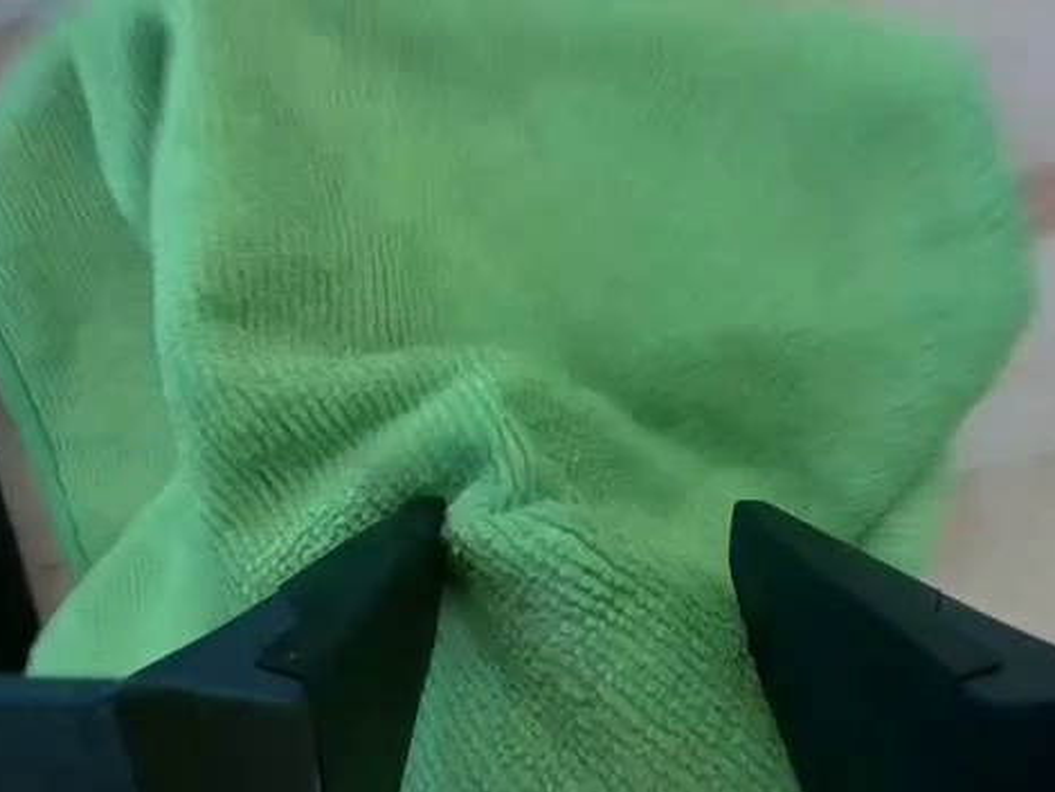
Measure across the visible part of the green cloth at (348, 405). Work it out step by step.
Actual size: about 18.9 cm
Endpoints: (10, 405), (968, 405)
Size in pixels = 968 - 10 = 958 px
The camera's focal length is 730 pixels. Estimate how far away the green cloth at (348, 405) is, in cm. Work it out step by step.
Distance = focal length * actual size / size in pixels = 730 * 18.9 / 958 = 14.4 cm
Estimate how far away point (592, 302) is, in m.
0.134
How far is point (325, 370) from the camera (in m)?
0.110
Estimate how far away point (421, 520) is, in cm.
9.5
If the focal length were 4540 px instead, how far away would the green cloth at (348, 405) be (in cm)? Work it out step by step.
Distance = focal length * actual size / size in pixels = 4540 * 18.9 / 958 = 89.6 cm
